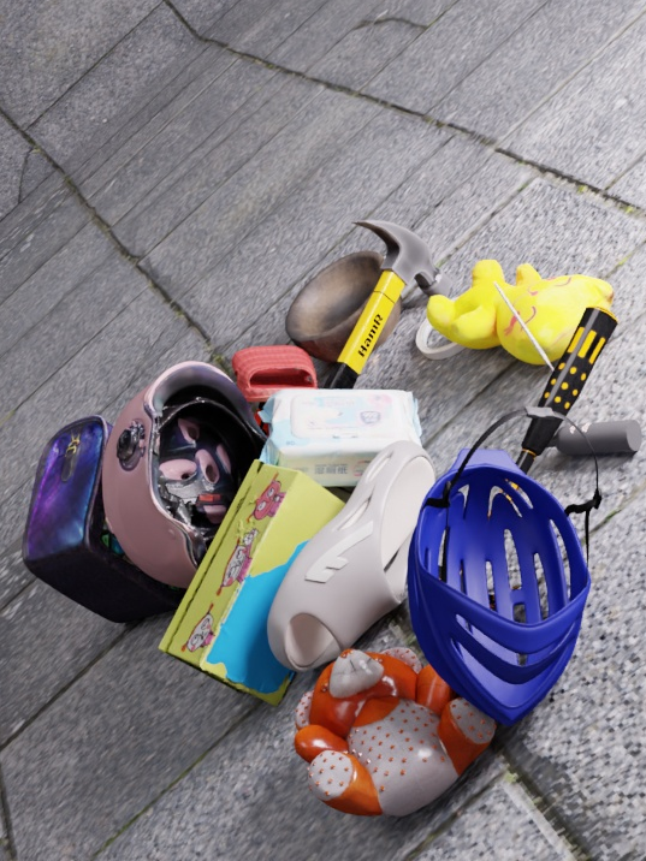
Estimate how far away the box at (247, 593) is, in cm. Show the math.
Edges: (312, 479), (214, 677)
Physical size ≈ 22.6 cm
Size in pixels = √((312 - 214)² + (677 - 479)²) = 221 px
Focal length ≈ 1100 px
Distance = focal length · physical size / size in pixels = 1100 · 22.6 / 221 = 112.5 cm
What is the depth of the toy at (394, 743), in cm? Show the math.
Edges: (433, 668), (317, 799)
Physical size ≈ 15.1 cm
Size in pixels = √((433 - 317)² + (799 - 668)²) = 175 px
Distance = focal length · physical size / size in pixels = 1100 · 15.1 / 175 = 94.9 cm
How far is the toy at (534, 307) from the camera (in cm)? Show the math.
Edges: (426, 322), (612, 289)
Physical size ≈ 20.8 cm
Size in pixels = √((612 - 426)² + (322 - 289)²) = 189 px
Distance = focal length · physical size / size in pixels = 1100 · 20.8 / 189 = 121.1 cm
